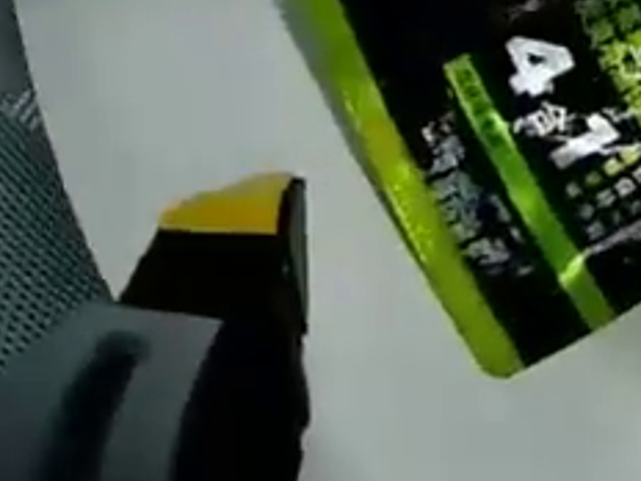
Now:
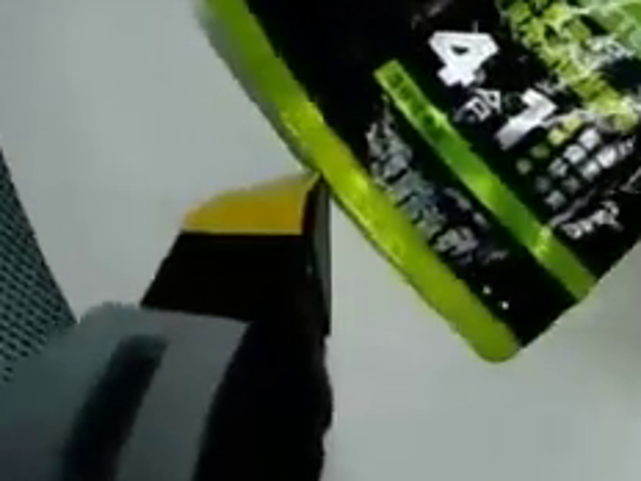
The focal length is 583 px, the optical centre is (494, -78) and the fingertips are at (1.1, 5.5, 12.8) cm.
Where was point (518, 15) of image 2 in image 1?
[600, 34]
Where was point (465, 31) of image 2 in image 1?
[544, 41]
